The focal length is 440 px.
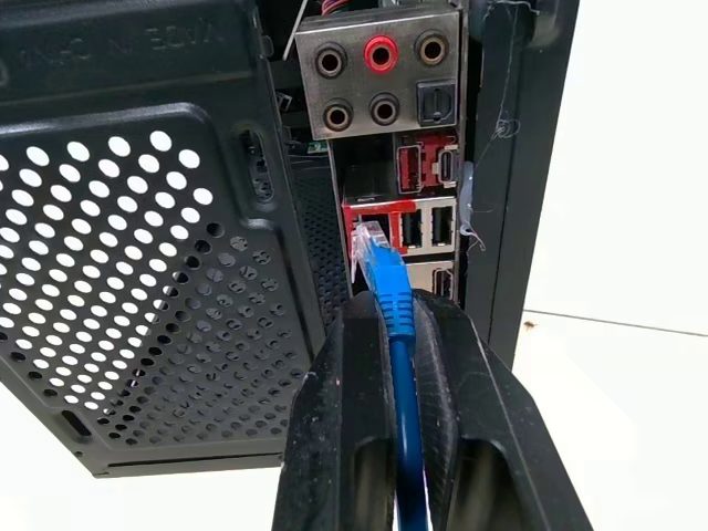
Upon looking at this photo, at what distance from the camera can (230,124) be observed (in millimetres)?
104

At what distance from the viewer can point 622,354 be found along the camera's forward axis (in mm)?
225

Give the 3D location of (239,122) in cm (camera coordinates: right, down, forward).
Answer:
(-2.6, -3.4, 10.3)

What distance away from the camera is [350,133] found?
109 mm

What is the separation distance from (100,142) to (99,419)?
0.395 feet

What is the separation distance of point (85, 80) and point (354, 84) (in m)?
0.060

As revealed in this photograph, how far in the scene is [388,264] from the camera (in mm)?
104

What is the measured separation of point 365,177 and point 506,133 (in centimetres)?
3.9

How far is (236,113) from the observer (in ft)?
0.334

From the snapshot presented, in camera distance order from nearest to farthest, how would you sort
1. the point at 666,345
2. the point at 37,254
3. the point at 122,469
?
the point at 37,254 < the point at 122,469 < the point at 666,345

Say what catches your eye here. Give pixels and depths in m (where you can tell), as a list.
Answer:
- blue ethernet cable (389, 290)
- port (376, 221): 0.124 m

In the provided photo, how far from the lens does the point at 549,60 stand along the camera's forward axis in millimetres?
97

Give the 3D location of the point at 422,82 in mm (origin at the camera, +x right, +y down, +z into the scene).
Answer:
(17, -43, 102)

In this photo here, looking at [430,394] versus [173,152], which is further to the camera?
[173,152]

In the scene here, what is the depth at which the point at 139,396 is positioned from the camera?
16.5 cm

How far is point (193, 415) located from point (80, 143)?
112mm

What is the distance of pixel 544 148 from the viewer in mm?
110

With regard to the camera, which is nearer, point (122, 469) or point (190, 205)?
point (190, 205)
